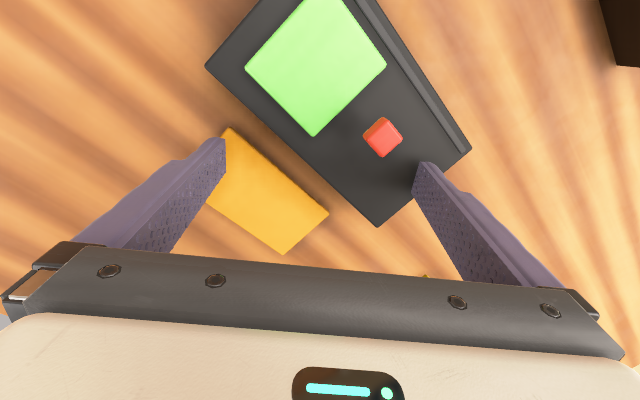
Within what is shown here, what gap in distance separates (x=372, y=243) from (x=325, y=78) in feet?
0.58

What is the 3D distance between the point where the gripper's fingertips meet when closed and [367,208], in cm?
4.7

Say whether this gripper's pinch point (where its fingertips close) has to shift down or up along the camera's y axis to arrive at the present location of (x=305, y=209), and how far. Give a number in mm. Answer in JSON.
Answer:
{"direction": "down", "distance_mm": 31}

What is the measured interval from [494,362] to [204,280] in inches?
2.51

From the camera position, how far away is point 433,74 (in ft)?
0.75

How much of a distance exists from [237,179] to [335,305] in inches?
7.21

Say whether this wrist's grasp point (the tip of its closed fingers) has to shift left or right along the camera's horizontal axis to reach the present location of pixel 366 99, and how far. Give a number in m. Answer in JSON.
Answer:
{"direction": "right", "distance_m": 0.027}

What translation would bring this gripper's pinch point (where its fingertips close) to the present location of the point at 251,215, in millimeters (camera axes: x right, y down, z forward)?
(-58, 36, 45)

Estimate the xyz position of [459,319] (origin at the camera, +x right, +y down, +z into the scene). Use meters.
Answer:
(0.032, 0.027, 0.070)

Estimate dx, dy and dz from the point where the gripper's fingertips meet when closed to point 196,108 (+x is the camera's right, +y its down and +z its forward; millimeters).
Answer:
(-87, -41, 4)

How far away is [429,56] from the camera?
22.2 cm

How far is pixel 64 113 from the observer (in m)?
0.20

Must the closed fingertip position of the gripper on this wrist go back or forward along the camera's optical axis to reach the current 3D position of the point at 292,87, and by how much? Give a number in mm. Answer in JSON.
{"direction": "back", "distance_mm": 37}

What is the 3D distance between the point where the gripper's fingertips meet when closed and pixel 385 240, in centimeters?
12.8

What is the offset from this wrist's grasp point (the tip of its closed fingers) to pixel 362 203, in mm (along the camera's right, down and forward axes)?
(29, 25, 13)

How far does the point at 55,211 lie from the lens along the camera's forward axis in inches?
8.94

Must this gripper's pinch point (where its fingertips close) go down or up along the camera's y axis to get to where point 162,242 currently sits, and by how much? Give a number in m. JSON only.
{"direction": "down", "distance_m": 0.039}

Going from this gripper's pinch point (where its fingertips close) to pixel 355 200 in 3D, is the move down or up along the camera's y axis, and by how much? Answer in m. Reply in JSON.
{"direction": "down", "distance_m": 0.023}

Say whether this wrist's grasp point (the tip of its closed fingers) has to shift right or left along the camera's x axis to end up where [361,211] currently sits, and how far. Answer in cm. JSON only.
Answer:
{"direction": "right", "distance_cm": 2.9}

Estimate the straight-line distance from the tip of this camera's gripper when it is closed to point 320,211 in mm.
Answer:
64
